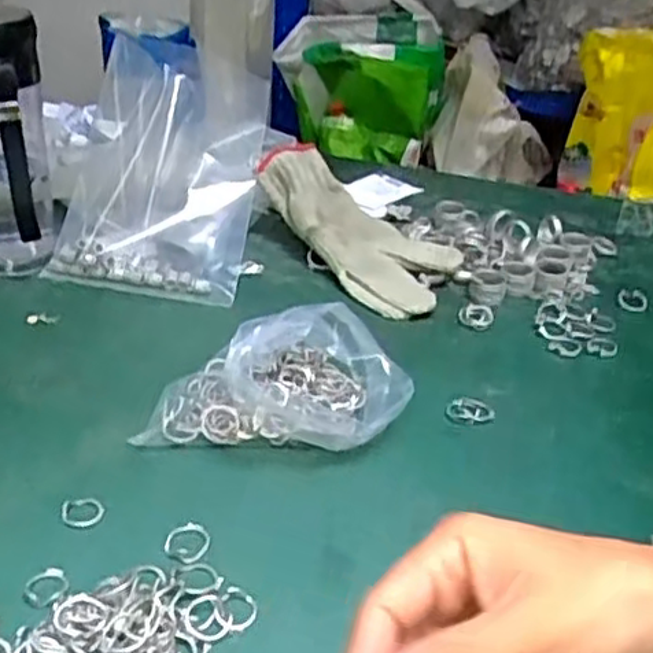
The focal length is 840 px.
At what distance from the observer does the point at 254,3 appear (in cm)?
72.0

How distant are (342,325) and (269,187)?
0.233 metres

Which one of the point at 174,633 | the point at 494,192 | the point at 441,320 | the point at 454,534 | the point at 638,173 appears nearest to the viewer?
the point at 454,534

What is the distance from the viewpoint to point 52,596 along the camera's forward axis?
0.383 meters

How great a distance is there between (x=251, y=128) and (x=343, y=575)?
1.310 feet

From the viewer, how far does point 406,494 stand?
1.478ft

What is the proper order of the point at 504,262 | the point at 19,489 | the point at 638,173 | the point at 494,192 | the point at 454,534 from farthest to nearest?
the point at 638,173, the point at 494,192, the point at 504,262, the point at 19,489, the point at 454,534

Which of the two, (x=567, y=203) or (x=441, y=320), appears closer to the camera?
(x=441, y=320)

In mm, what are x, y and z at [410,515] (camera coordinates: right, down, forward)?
(45, 100, 441)

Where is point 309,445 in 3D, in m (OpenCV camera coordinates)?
(-0.010, 0.068, 0.476)

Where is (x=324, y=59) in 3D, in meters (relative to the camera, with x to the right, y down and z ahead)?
(-0.004, -0.520, 1.647)

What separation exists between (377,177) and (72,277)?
1.040ft

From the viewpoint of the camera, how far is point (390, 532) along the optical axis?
42.9cm

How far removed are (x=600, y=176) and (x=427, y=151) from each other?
36.2 cm

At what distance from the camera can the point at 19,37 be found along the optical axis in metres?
0.545

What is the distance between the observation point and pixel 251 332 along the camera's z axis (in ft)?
1.495

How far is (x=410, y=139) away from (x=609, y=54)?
39.0cm

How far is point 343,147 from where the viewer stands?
1.747m

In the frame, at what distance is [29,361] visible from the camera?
54.0 cm

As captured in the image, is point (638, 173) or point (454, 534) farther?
point (638, 173)

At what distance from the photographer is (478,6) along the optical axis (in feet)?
5.928

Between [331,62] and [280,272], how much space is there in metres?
1.095

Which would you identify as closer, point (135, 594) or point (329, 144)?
point (135, 594)
